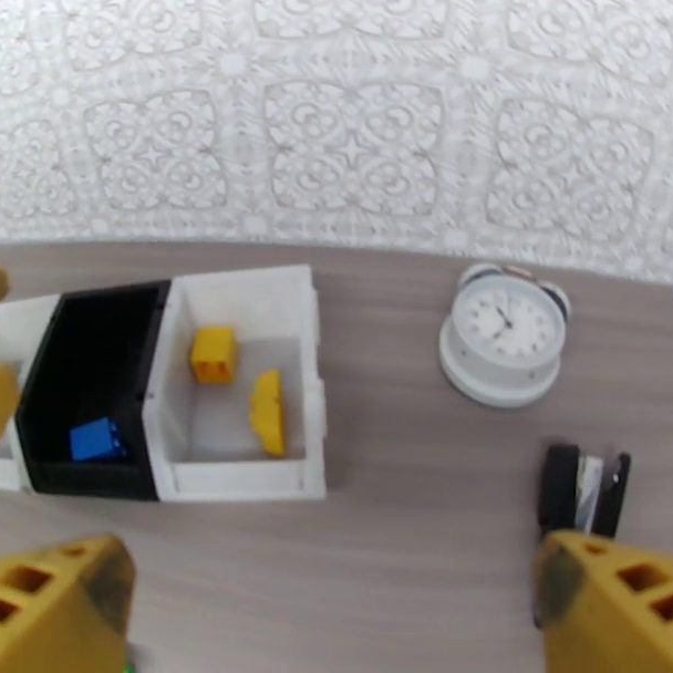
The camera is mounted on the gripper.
Shove the yellow lego at (211, 361) toward the blue lego at (95, 439): does it go left or right in this picture? -> Left
If the yellow lego at (211, 361) were dragged vertically to the bottom of the photo, would the bottom-left quarter contain it? -> Yes
Which half of the photo should I crop off to keep the black container at (92, 363), right or left? -> Right
Imagine arms parked at each side of the frame. Which arm, right or left, would need to stretch less to reach the black container at (92, 363)? -> Left
